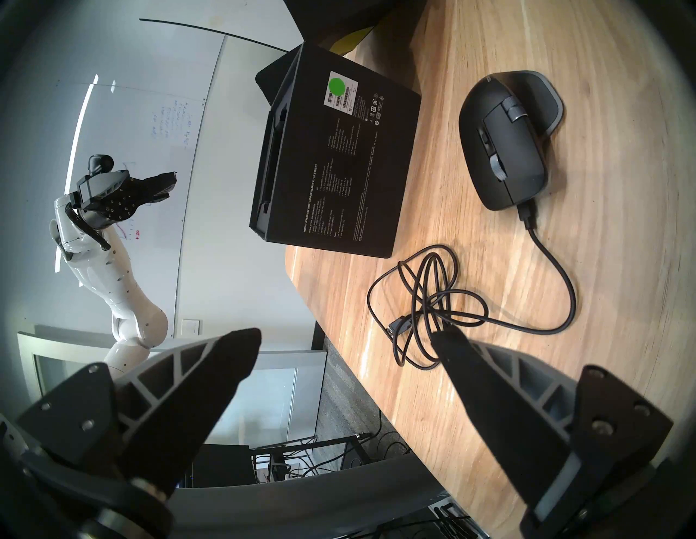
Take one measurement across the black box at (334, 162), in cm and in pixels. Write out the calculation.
Physical size ≈ 20.7 cm
Edges: (318, 248), (353, 62)
Apparent size = √((353 − 318)² + (248 − 62)²) = 189 px
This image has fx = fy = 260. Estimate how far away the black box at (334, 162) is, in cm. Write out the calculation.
Depth = focal length × physical size ÷ apparent size = 260 × 20.7 ÷ 189 = 28.5 cm
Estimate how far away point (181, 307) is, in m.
1.870
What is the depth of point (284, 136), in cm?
25.2
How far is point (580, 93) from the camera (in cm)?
14.3
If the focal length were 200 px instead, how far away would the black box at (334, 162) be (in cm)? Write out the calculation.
Depth = focal length × physical size ÷ apparent size = 200 × 20.7 ÷ 189 = 21.9 cm
